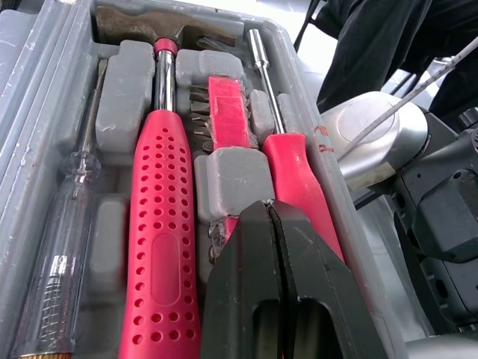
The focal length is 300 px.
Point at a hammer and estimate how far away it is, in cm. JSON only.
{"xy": [116, 26], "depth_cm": 14.8}
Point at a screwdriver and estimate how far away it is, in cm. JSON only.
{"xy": [297, 188], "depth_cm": 11.1}
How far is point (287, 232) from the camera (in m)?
0.07
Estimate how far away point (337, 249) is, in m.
0.10
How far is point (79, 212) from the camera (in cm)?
9.4
